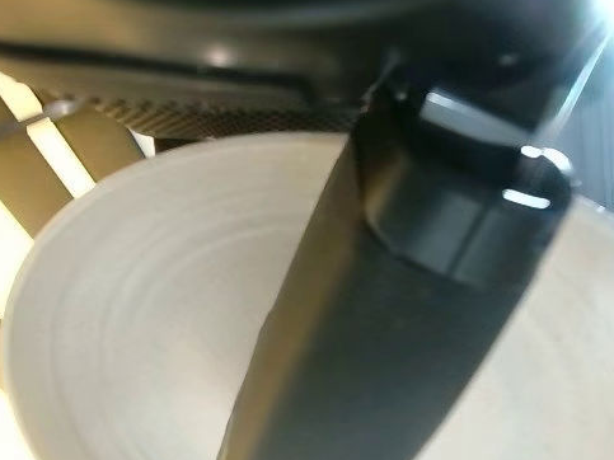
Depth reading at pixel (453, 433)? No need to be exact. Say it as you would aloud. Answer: four inches
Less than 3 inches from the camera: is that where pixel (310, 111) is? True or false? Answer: true
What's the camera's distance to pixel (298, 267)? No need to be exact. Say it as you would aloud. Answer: two inches
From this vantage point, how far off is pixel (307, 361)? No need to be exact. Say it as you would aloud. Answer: two inches
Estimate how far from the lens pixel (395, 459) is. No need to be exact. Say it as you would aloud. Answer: two inches
